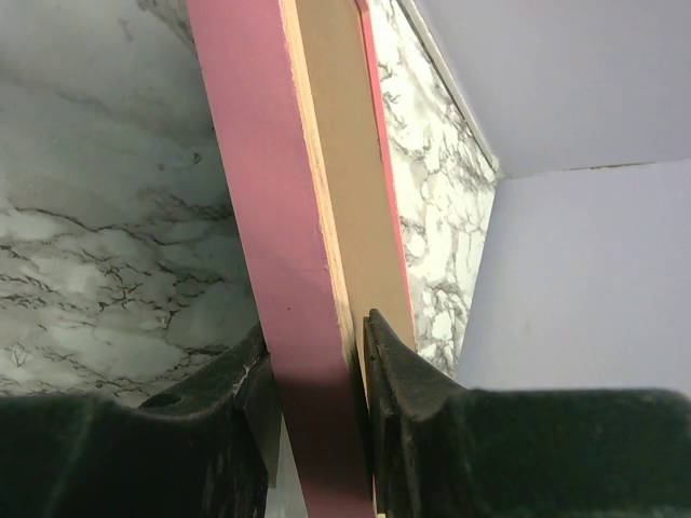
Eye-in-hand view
Operator: Can you tell how far point <502, 127> is from the camera? [cm] Answer in a sentence.
Robot: The estimated depth of point <502, 127> from the camera is 63 centimeters.
Operator: Any idea how far point <649, 133> is from point <62, 38>? [cm] Answer in a sentence.
Robot: Measured in 3D, the distance from point <649, 133> to point <62, 38> is 64 centimeters.
Operator: Where along the depth axis is point <569, 186>, counting from the camera? [cm] Answer in a sentence.
Robot: The photo places point <569, 186> at a depth of 66 centimeters.
